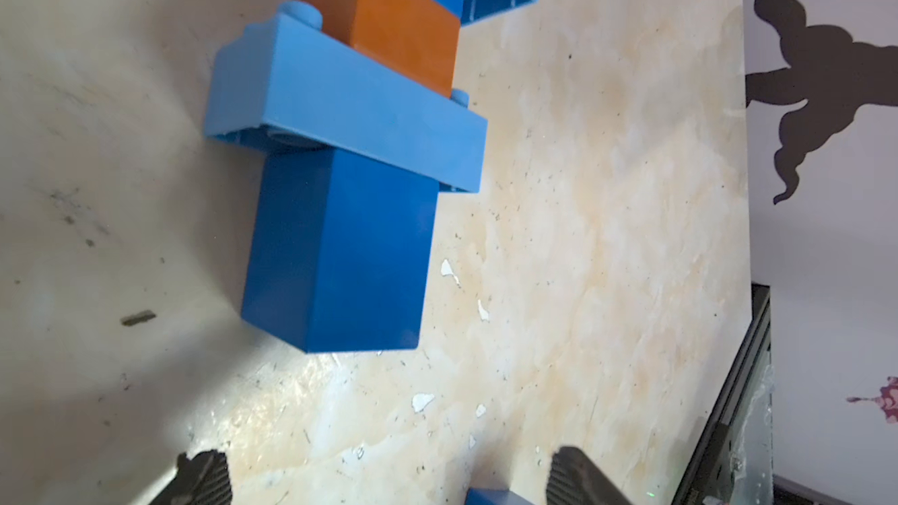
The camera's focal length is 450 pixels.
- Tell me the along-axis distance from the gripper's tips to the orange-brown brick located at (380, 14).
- about 1.6 in
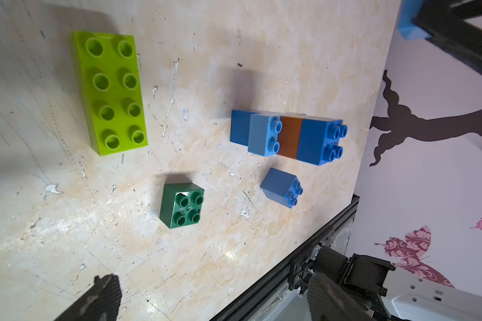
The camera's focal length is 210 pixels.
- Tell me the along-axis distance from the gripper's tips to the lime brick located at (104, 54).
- about 2.7 in
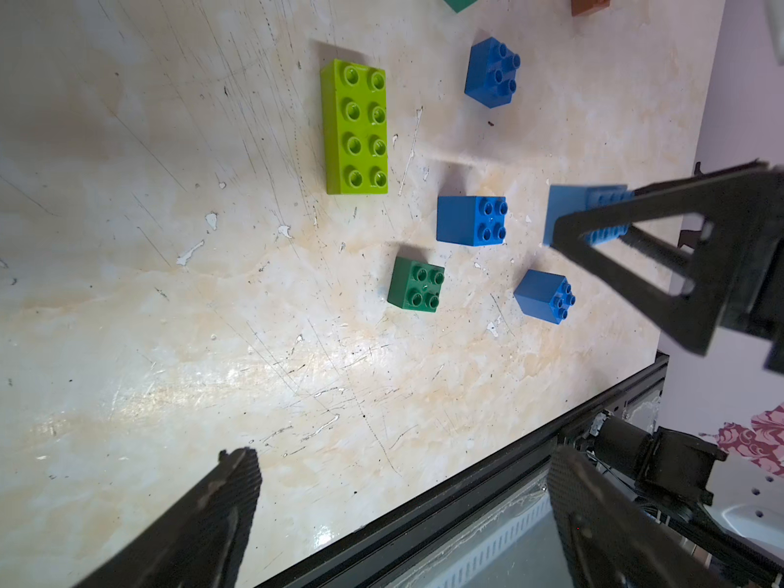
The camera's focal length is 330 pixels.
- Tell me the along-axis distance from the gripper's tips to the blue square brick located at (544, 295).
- about 8.0 in
